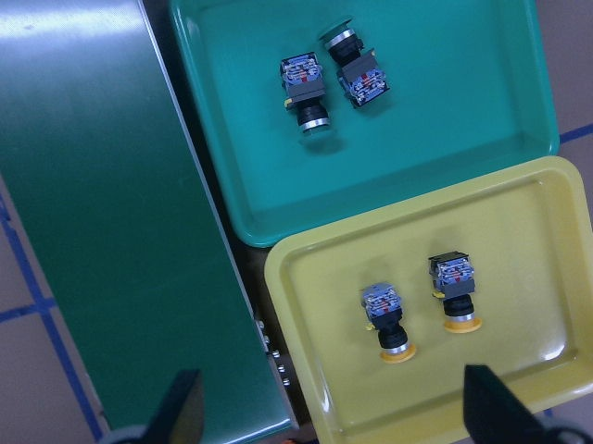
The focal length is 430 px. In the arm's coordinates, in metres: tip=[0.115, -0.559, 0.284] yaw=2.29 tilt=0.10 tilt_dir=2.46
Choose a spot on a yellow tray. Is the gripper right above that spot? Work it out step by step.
Yellow tray: pixel (520, 217)
Spot straight below the gripper: (286, 261)
Gap right in the picture ≈ 0.253 m
Gap up in the picture ≈ 0.037 m
Picture right, in the arm's axes = (cos(yaw), sin(yaw)) = (cos(2.29), sin(2.29)) = (-0.659, 0.752)
Picture up, in the arm's axes = (-sin(yaw), cos(yaw)) = (-0.752, -0.659)
Move = gap right · picture right + gap up · picture up = 0.253 · (-0.659, 0.752) + 0.037 · (-0.752, -0.659) = (-0.195, 0.166) m
Target = tip + move = (0.115, -0.559) + (-0.195, 0.166) = (-0.080, -0.393) m
Distance to move = √((-0.195)² + 0.166²) = 0.256 m
Lined up (within 0.02 m)? 0.256 ≥ 0.02, so no
